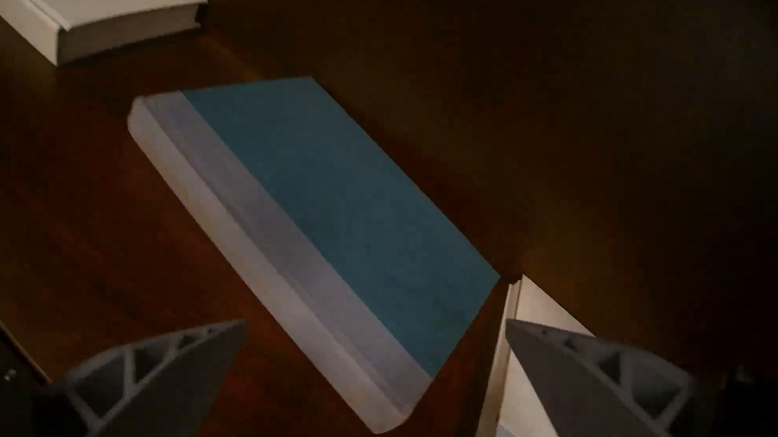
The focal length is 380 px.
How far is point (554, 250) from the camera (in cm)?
33.1
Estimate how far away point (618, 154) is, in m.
0.272
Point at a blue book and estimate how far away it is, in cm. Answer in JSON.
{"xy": [371, 280], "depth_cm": 23.1}
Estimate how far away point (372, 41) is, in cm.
30.5
